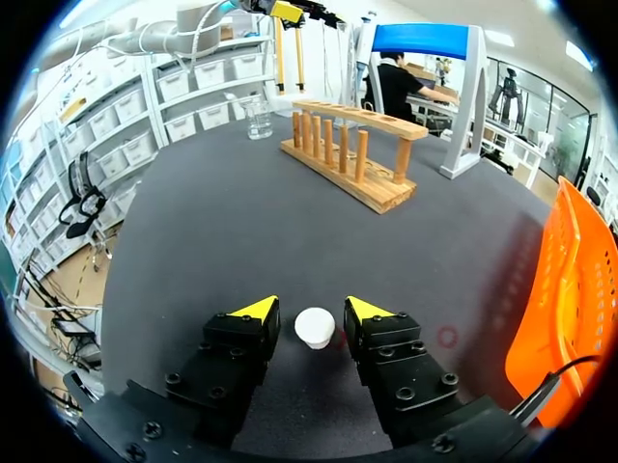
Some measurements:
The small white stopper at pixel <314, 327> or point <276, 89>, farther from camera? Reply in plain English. Point <276, 89> is further away.
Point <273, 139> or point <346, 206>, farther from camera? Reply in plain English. Point <273, 139> is further away.
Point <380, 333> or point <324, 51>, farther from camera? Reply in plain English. Point <324, 51> is further away.
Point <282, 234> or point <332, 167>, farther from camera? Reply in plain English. Point <332, 167> is further away.
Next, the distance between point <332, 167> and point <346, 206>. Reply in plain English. It's about 6.9 cm.
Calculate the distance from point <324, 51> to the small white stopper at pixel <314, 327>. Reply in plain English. Approximately 292.8 cm.
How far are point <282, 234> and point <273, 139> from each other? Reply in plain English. Best guess: 30.3 cm.
